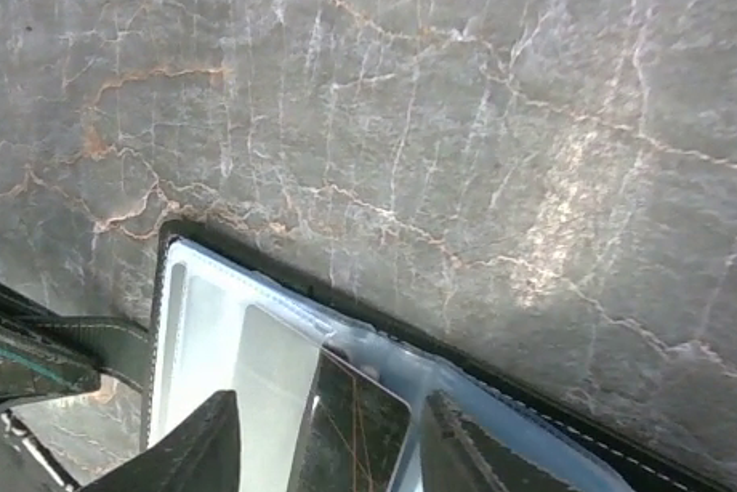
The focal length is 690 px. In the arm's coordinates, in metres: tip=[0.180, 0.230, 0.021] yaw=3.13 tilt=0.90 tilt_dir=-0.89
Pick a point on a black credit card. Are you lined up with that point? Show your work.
Black credit card: pixel (353, 431)
Going straight down, the gripper lands at: (360, 391)
Error right in the picture ≈ -0.002 m
Error up in the picture ≈ -0.011 m
Picture right, in the arm's axes = (cos(yaw), sin(yaw)) = (cos(3.13), sin(3.13)) = (-1.000, 0.012)
Picture up, in the arm's axes = (-sin(yaw), cos(yaw)) = (-0.012, -1.000)
Move = error right * picture right + error up * picture up = -0.002 * (-1.000, 0.012) + (-0.011) * (-0.012, -1.000) = (0.002, 0.011) m
New position = tip + move = (0.180, 0.230) + (0.002, 0.011) = (0.182, 0.241) m
Distance to move = sqrt(0.002^2 + 0.011^2) = 0.011 m
Lined up (within 0.02 m)? 0.011 < 0.02, so yes
